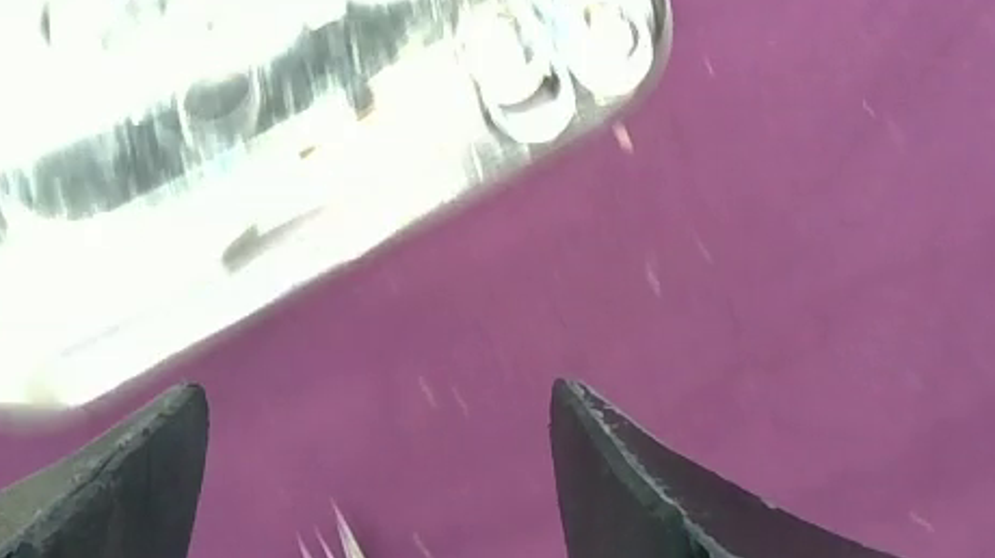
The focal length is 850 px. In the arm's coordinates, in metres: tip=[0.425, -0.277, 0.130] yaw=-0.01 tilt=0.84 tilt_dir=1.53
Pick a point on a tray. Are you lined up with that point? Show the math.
Tray: pixel (200, 52)
Spot straight below the gripper: (380, 333)
Error right in the image ≈ -0.056 m
Error up in the image ≈ 0.085 m
Image right, in the arm's axes = (cos(yaw), sin(yaw)) = (cos(-0.01), sin(-0.01)) = (1.000, -0.010)
Image up, in the arm's axes = (-sin(yaw), cos(yaw)) = (0.010, 1.000)
Move = error right × image right + error up × image up = -0.056 × (1.000, -0.010) + 0.085 × (0.010, 1.000) = (-0.055, 0.086) m
Goal = tip + move = (0.425, -0.277) + (-0.055, 0.086) = (0.370, -0.191) m
Distance to move = √((-0.055)² + 0.086²) = 0.102 m
Lined up (within 0.02 m)? 0.102 ≥ 0.02, so no
